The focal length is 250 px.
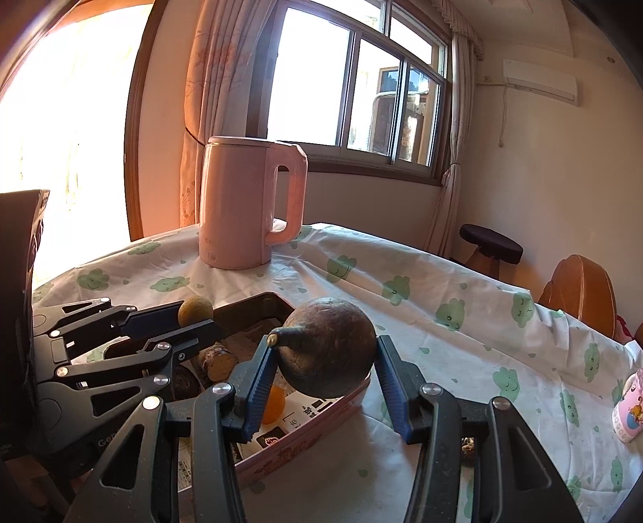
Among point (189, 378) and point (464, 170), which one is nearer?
point (189, 378)

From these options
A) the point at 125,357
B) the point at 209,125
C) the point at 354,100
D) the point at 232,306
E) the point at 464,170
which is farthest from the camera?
the point at 464,170

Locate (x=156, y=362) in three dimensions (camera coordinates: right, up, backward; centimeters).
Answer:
(-8.1, -4.1, -9.4)

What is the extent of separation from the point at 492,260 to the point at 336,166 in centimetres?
142.3

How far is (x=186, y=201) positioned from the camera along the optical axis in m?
0.83

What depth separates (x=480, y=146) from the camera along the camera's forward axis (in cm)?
178.5

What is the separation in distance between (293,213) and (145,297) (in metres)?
0.26

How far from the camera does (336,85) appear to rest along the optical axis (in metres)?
1.13

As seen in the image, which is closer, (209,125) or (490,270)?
(209,125)

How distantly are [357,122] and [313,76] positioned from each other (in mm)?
434

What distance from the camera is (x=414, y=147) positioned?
173.4 cm

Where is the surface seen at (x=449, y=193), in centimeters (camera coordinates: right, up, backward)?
(112.6, 75.7, -193.3)

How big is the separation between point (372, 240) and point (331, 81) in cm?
127.6

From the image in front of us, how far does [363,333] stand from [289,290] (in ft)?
0.85

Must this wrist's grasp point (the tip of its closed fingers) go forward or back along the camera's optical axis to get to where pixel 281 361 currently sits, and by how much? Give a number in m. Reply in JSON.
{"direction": "back", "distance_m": 0.026}

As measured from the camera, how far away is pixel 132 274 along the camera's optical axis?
1.042ft

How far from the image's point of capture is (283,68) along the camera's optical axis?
2.987 ft

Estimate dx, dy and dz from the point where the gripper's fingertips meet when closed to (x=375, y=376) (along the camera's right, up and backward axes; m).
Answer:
(0.051, -0.064, -0.103)

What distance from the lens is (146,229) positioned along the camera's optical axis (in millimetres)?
841

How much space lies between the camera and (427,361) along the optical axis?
0.25 metres

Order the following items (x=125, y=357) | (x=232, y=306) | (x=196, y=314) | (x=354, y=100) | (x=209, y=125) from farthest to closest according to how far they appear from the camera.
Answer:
1. (x=354, y=100)
2. (x=209, y=125)
3. (x=232, y=306)
4. (x=196, y=314)
5. (x=125, y=357)

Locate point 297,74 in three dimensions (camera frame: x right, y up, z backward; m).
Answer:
(-0.141, 1.073, -0.974)

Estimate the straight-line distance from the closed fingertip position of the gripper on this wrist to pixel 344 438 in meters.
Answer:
0.10

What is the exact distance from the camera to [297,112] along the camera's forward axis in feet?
3.62

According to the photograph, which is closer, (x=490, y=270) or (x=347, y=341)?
(x=347, y=341)

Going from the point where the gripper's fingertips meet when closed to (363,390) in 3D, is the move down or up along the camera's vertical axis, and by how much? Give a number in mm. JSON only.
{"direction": "down", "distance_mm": 53}

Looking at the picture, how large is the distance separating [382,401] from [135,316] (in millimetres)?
214
